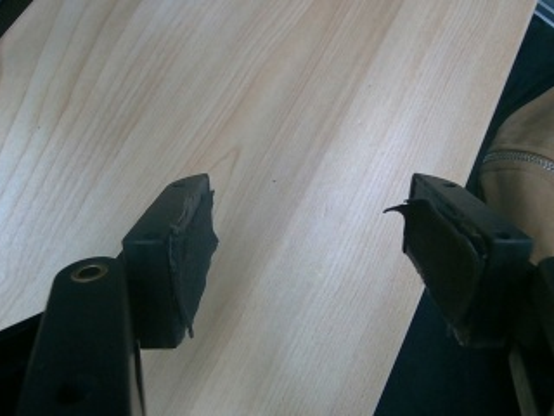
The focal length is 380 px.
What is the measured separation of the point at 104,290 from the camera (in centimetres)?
7.1

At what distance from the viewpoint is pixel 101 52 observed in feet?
0.62

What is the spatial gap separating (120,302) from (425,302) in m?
0.26

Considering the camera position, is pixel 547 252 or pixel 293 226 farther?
pixel 547 252

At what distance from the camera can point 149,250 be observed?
0.08m

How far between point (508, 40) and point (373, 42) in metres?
0.10

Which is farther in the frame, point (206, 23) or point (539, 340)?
point (206, 23)

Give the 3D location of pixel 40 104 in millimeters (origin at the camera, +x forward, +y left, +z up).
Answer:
(181, 113, 49)

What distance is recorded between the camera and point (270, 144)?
199 millimetres

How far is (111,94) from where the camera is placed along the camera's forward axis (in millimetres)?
188

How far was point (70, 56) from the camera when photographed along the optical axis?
7.37 inches

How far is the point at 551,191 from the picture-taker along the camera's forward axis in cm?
25.3

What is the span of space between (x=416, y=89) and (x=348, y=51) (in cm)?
4.6

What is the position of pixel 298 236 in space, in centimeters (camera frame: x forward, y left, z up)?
(19.4, -1.1, -1.5)

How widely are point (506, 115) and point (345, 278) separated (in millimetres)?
228

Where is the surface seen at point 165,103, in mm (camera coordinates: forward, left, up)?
(192, 57, 53)

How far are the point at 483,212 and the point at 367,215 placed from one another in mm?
121

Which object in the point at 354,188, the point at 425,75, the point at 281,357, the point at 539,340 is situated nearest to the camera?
the point at 539,340

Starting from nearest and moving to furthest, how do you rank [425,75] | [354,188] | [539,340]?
[539,340] → [354,188] → [425,75]

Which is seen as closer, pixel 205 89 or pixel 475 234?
pixel 475 234

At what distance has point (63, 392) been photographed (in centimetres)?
5.2

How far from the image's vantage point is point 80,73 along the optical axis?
187mm

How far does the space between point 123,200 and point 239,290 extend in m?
0.07
